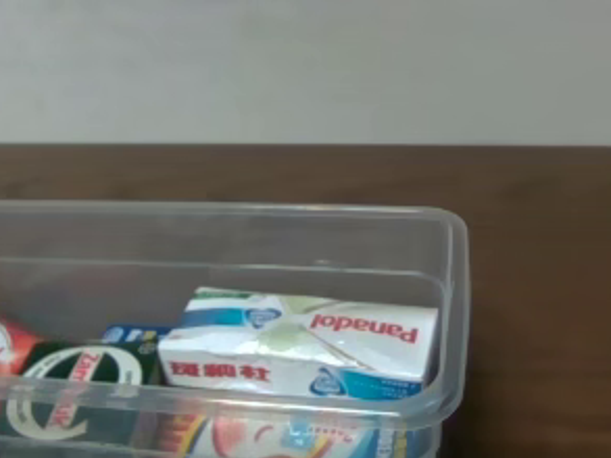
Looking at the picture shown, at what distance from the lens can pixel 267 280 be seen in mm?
337

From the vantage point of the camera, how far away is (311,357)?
0.931 feet

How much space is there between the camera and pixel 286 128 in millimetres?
636

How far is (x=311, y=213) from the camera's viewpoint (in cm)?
32.2

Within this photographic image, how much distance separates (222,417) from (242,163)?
1.334 feet

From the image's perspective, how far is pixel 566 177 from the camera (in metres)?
0.53

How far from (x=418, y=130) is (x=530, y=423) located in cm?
33.9

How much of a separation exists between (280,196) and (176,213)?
216mm

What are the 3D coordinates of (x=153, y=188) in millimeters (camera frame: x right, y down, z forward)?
(-131, -35, 592)

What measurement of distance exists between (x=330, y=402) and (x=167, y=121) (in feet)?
1.63

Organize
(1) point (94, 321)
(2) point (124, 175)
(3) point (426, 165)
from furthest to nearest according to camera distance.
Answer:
1. (2) point (124, 175)
2. (3) point (426, 165)
3. (1) point (94, 321)

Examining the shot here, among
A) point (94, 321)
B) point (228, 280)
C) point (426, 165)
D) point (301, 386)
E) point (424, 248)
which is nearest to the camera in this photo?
point (301, 386)

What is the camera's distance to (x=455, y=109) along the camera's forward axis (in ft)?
1.92

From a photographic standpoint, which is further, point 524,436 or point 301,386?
point 524,436

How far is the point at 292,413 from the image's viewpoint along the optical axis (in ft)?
0.72

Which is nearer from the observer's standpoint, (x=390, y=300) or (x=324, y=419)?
(x=324, y=419)

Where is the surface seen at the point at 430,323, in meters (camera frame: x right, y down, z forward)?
(0.055, 0.042, 0.296)

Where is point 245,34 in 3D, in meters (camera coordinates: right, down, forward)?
(-0.053, -0.172, 0.602)

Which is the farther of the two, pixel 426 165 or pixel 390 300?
pixel 426 165

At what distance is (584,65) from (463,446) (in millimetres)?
361

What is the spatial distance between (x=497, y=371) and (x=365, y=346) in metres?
0.10

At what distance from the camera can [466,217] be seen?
490 mm

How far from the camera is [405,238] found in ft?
1.03
